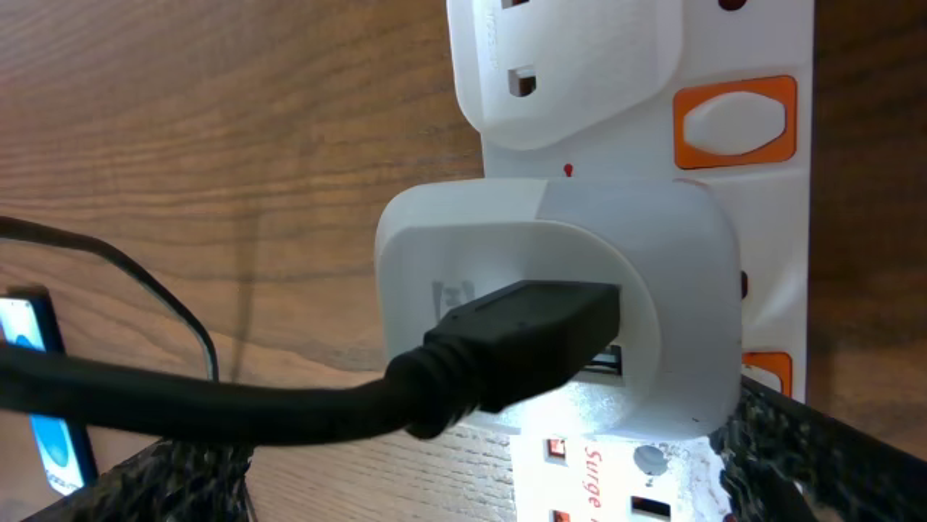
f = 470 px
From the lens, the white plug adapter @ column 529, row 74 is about 10.2 cm away.
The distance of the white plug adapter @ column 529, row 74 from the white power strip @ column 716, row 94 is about 3.7 cm.
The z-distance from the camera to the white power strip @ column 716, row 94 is 8.6 cm.
